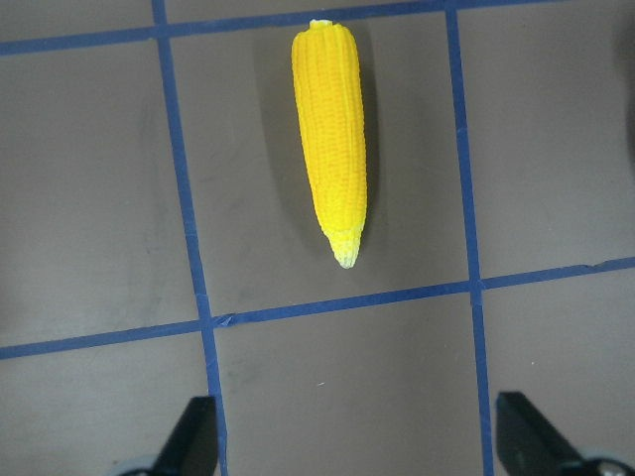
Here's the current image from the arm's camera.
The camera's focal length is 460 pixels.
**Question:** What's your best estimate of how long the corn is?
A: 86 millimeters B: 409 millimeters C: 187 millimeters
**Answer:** C

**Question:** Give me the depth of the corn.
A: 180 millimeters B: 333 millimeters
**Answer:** B

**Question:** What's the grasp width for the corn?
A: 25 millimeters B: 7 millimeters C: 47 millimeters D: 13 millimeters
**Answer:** C

